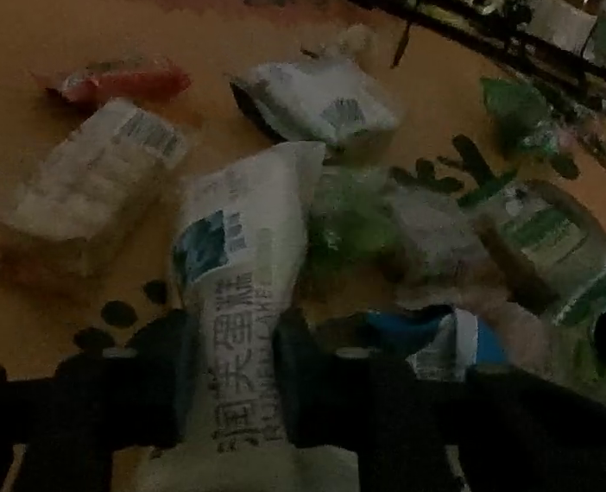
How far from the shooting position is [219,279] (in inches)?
6.13

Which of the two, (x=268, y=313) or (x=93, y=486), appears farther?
(x=268, y=313)

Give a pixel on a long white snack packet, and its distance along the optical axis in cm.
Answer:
(244, 234), 16.4 cm

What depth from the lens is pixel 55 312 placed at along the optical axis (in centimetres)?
19.7

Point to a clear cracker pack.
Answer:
(89,191)

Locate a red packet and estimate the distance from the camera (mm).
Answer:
[123, 85], 264 mm

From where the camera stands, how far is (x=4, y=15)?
306 mm

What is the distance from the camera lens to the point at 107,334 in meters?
0.198

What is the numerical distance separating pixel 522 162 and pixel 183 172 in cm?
20.1

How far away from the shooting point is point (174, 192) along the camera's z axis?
9.93 inches

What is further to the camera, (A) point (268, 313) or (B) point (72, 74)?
(B) point (72, 74)

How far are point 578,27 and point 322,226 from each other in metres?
0.375

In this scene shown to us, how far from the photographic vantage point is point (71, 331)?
0.195 meters

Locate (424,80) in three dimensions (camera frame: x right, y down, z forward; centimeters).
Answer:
(7.7, -10.2, 39.0)

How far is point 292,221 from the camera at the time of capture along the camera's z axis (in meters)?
0.167

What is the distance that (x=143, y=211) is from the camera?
0.766ft

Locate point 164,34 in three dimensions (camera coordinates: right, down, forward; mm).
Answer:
(-76, -117, 339)

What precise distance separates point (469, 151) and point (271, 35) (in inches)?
5.36

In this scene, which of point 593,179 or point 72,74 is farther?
point 593,179

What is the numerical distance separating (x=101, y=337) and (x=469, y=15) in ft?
1.305
